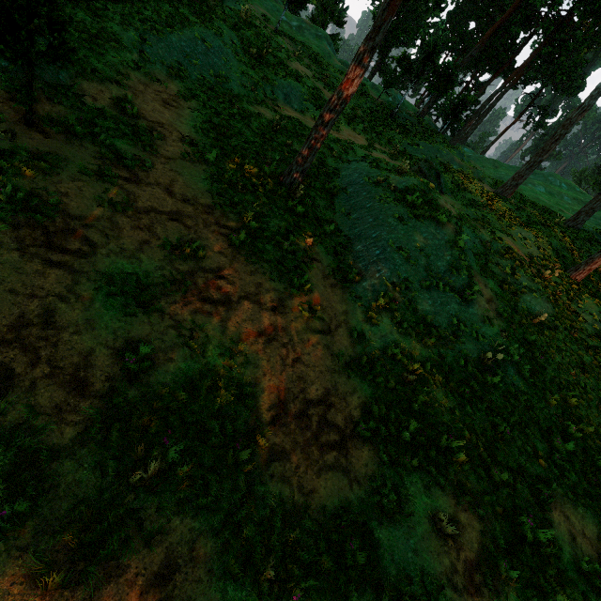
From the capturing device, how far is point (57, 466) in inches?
158

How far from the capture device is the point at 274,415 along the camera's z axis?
20.5 ft

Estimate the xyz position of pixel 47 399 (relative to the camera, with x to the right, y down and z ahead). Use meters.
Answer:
(-3.70, 1.45, 4.39)

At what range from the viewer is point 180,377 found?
5676 mm

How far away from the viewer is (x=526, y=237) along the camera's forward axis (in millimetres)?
18000

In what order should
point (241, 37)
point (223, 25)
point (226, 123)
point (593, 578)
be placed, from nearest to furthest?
1. point (593, 578)
2. point (226, 123)
3. point (223, 25)
4. point (241, 37)

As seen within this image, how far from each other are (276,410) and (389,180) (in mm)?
12240

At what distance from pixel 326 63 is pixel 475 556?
3797 centimetres

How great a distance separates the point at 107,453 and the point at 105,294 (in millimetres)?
2907

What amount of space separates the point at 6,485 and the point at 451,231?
14.0 m

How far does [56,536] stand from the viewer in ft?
11.9

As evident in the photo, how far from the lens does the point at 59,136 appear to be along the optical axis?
300 inches

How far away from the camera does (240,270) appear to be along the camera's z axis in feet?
27.6

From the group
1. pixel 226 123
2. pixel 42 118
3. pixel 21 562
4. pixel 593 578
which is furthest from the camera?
pixel 226 123

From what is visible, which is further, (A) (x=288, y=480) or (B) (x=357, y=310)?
(B) (x=357, y=310)

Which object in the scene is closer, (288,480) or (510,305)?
(288,480)

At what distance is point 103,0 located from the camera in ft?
40.4

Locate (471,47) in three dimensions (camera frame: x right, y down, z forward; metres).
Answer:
(25.68, -37.92, 45.03)

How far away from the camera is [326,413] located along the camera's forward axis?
6.93m

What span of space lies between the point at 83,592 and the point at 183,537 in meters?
1.16

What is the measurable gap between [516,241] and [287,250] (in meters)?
15.4

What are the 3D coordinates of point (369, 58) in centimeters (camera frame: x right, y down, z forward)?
(216, -758, 942)
